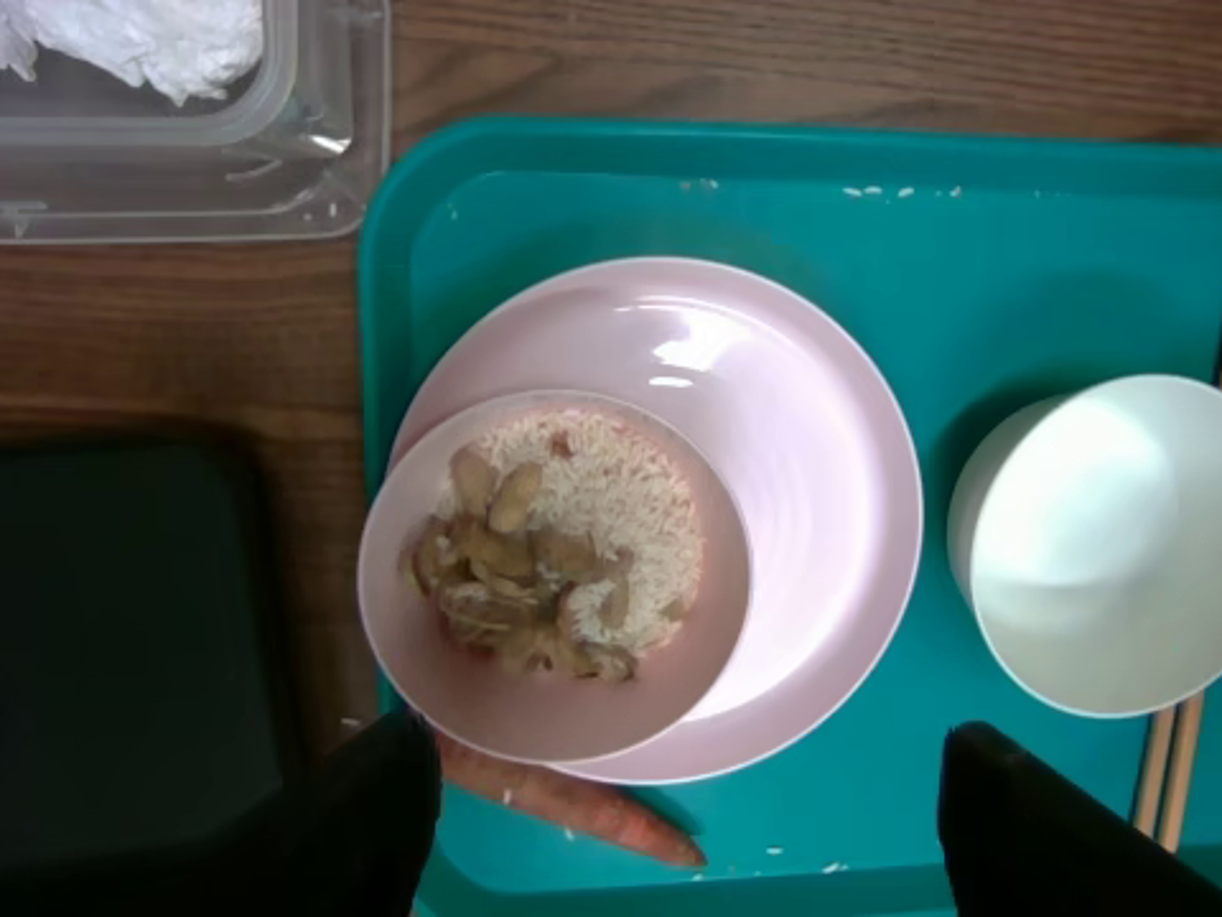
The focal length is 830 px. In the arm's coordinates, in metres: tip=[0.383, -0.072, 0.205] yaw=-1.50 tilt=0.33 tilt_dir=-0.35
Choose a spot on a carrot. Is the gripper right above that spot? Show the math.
Carrot: pixel (556, 798)
Going straight down, the gripper lands at: (613, 475)
Error right in the picture: about -0.021 m
Error up in the picture: about -0.116 m
Picture right, in the arm's axes = (cos(yaw), sin(yaw)) = (cos(-1.50), sin(-1.50)) = (0.071, -0.997)
Picture up, in the arm's axes = (-sin(yaw), cos(yaw)) = (0.997, 0.071)
Move = error right * picture right + error up * picture up = -0.021 * (0.071, -0.997) + (-0.116) * (0.997, 0.071) = (-0.117, 0.013) m
Target = tip + move = (0.383, -0.072) + (-0.117, 0.013) = (0.266, -0.059) m
Distance to move = sqrt((-0.117)^2 + 0.013^2) = 0.118 m
Lined up (within 0.02 m)? 0.118 >= 0.02, so no
